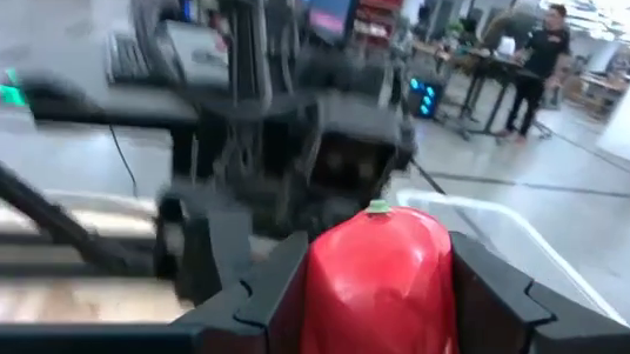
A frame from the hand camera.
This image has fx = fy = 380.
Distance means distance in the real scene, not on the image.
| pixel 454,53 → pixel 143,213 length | 16.0ft. |
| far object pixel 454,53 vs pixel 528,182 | Pixel 454,53. |
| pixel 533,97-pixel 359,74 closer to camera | Pixel 359,74. |
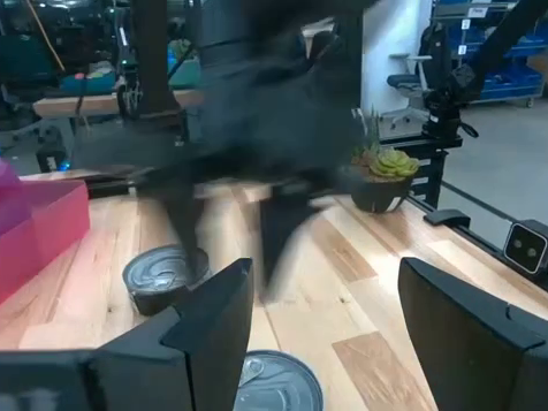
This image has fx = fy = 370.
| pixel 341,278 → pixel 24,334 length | 1.0ft. |
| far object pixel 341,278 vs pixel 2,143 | Pixel 2,143. |
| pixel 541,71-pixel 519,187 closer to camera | Pixel 519,187. |
